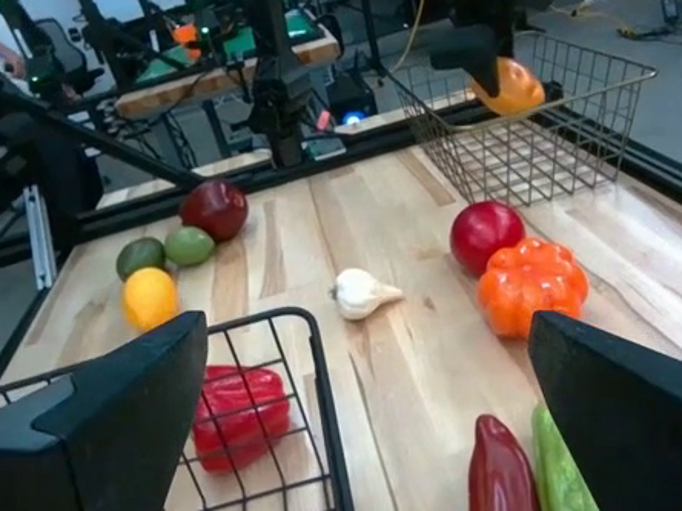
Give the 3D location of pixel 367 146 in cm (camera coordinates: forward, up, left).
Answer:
(77.2, 16.9, -4.1)

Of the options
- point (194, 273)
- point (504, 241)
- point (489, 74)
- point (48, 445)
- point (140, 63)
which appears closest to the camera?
point (48, 445)

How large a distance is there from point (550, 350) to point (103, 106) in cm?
186.2

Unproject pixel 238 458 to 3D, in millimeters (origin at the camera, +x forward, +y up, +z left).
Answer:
(344, -140, 71)

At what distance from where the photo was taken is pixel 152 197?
78.6cm

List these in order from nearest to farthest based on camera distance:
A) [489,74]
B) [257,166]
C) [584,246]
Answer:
[584,246]
[489,74]
[257,166]

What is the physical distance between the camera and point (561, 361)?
9.6 centimetres

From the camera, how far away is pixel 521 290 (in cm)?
36.7

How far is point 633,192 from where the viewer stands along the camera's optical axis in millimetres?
532

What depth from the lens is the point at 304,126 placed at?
797mm

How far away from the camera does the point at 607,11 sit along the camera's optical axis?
3893mm

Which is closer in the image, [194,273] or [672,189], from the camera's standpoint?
[672,189]

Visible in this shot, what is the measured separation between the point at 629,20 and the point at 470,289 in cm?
407.7

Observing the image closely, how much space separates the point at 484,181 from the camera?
615mm

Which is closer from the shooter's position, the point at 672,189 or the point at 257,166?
the point at 672,189

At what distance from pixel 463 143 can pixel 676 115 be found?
2.27m

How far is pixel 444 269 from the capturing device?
19.55 inches

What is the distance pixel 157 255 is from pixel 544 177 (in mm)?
474

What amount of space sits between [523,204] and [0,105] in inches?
26.15

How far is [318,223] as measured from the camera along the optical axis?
2.080 feet

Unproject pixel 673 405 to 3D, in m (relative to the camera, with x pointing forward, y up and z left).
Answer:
(0.070, -0.021, -0.046)

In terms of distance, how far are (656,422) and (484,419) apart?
9.98 inches

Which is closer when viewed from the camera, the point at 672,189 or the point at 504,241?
the point at 504,241
